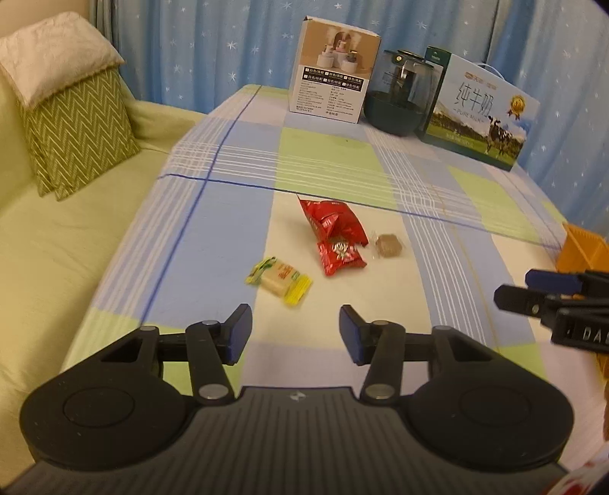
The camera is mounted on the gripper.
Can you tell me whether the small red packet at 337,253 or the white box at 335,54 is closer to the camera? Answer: the small red packet
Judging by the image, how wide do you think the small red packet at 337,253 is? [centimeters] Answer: 3 cm
